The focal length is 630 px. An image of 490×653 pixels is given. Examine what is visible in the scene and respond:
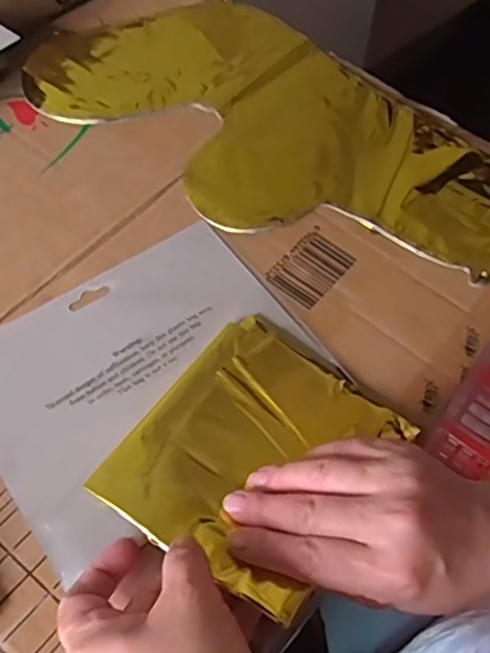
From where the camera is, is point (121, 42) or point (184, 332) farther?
point (121, 42)

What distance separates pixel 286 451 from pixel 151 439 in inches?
2.98

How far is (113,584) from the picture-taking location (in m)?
0.31

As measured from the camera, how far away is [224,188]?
460 millimetres

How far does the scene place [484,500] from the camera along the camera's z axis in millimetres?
308

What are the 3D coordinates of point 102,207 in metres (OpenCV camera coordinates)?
(-0.101, -0.084, 0.459)

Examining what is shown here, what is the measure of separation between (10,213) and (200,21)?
0.860ft

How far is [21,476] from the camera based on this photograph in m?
0.35

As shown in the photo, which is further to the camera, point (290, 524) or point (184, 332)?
point (184, 332)

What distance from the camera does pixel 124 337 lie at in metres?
0.40

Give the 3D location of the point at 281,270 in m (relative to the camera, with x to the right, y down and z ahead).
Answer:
(0.025, -0.038, 0.433)

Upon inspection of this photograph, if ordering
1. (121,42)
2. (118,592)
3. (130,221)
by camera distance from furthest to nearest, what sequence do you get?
(121,42)
(130,221)
(118,592)

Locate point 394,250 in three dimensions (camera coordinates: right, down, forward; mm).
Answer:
(107, -54, 446)

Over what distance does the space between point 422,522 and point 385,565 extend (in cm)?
2.5

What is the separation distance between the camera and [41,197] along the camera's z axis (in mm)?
465

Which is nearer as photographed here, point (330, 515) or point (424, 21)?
point (330, 515)

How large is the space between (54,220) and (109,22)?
0.24m

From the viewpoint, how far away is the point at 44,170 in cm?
48.1

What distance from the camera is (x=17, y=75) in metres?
0.54

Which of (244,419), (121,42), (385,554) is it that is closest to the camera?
(385,554)

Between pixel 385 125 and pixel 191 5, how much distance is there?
0.23 m

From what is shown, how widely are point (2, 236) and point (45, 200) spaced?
0.136 ft

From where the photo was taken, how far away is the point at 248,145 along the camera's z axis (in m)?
0.48
